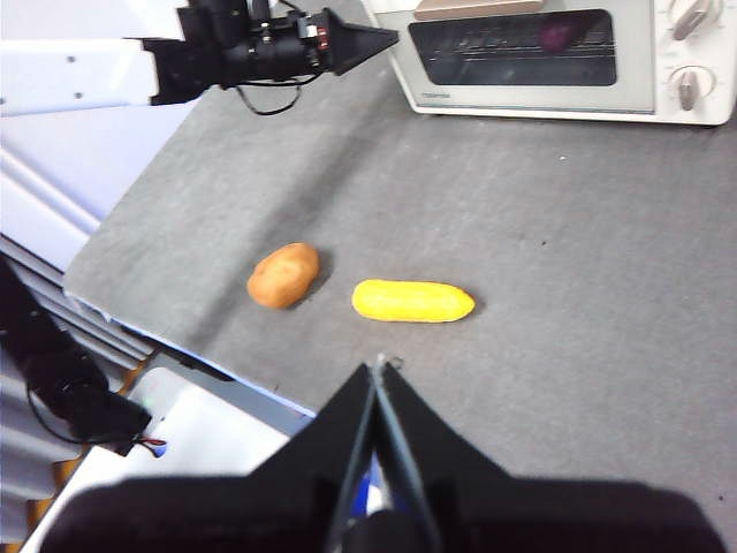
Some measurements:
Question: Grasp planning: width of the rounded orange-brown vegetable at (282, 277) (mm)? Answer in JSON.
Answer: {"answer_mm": 62}

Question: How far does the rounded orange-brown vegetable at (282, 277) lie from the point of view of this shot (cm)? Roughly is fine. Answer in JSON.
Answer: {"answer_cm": 61}

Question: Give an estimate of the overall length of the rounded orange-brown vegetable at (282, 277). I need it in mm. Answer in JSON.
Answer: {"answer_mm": 92}

